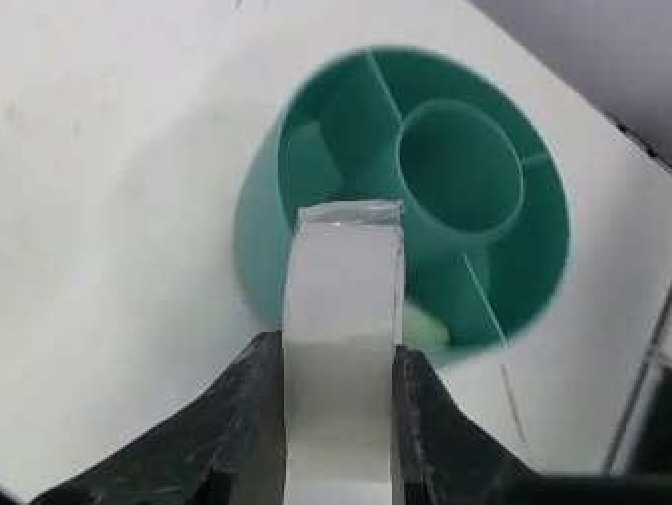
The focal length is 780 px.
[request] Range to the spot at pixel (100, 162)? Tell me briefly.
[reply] From the lens, the spot at pixel (100, 162) is about 39.4 centimeters away.
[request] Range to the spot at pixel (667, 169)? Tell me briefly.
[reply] From the lens, the spot at pixel (667, 169) is about 58.7 centimeters away.
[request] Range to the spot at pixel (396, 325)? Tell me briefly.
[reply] From the lens, the spot at pixel (396, 325) is about 13.9 centimeters away.
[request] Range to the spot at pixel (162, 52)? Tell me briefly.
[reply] From the lens, the spot at pixel (162, 52) is about 42.9 centimeters away.
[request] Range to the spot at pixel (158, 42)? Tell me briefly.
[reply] From the lens, the spot at pixel (158, 42) is about 42.9 centimeters away.
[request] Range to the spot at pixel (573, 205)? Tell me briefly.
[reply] From the lens, the spot at pixel (573, 205) is about 50.5 centimeters away.
